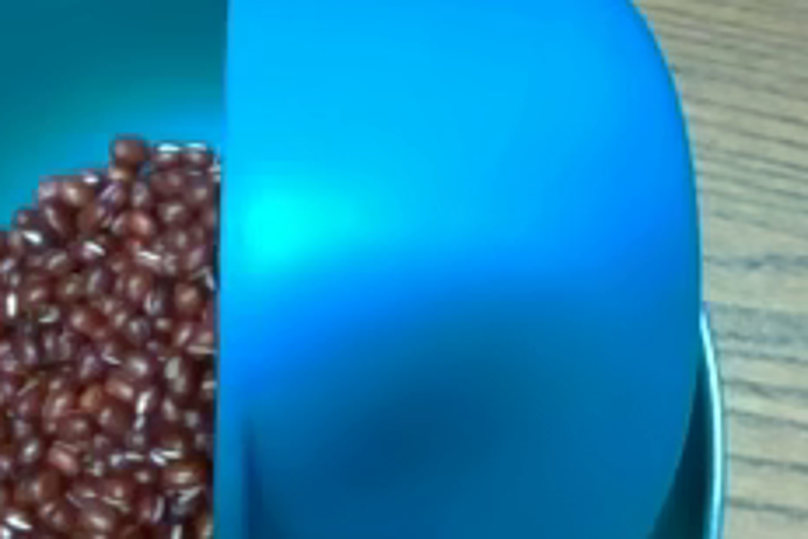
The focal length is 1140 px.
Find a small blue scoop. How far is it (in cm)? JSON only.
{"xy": [459, 187], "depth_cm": 10.1}
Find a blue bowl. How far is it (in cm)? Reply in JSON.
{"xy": [57, 50], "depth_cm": 21.0}
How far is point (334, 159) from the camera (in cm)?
10.1
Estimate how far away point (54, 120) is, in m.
0.226
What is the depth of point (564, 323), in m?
0.102
